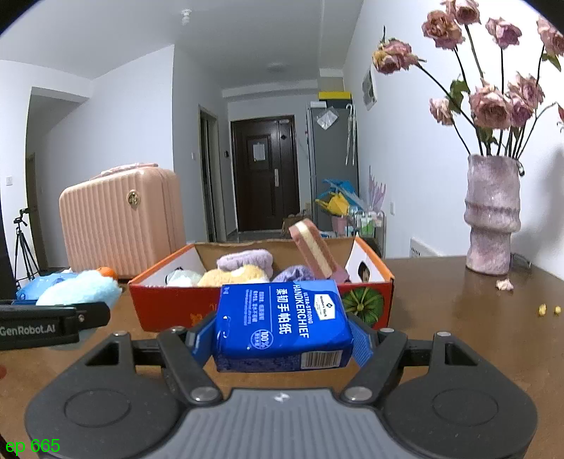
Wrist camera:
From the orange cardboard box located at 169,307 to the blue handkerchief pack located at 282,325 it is 23 cm.
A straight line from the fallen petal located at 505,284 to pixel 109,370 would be 53 cm long.
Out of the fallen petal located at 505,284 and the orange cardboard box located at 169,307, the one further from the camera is the fallen petal.
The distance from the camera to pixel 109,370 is 6 cm.
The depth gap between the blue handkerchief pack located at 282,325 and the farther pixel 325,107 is 252 cm.
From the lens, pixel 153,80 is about 222 cm away.
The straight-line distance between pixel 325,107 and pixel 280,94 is 194 cm.
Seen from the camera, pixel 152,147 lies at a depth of 245 cm.
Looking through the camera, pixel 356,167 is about 281 cm away.
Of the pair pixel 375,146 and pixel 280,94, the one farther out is pixel 280,94.
